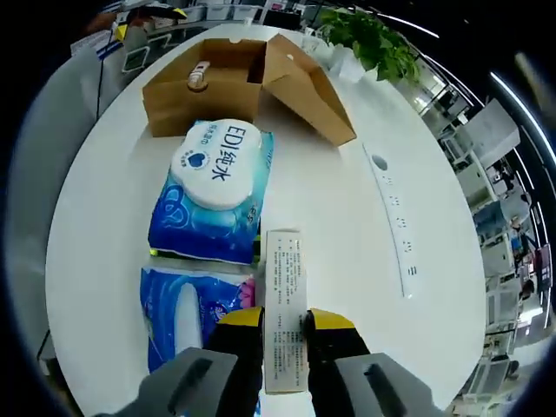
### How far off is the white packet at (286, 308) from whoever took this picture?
0.106 metres.

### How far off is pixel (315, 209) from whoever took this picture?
0.228 metres.

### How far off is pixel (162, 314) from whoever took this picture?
0.089 metres.

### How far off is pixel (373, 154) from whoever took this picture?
0.321 metres.

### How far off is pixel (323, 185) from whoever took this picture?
0.247 metres.

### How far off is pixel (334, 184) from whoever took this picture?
0.254 metres.

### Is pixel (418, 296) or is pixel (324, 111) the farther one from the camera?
Pixel (418, 296).

